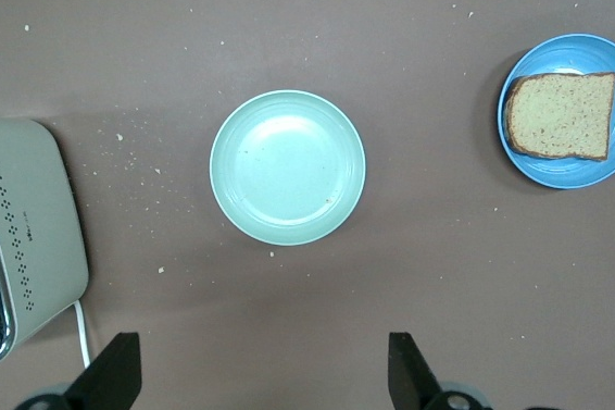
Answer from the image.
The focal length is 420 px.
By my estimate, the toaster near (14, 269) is 40.4 centimeters from the camera.
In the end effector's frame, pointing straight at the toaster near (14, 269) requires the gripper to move down.
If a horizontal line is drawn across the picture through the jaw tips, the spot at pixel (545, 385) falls below it.
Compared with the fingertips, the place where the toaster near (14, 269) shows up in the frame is higher.
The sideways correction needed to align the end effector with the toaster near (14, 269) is 25.9 centimeters to the left.
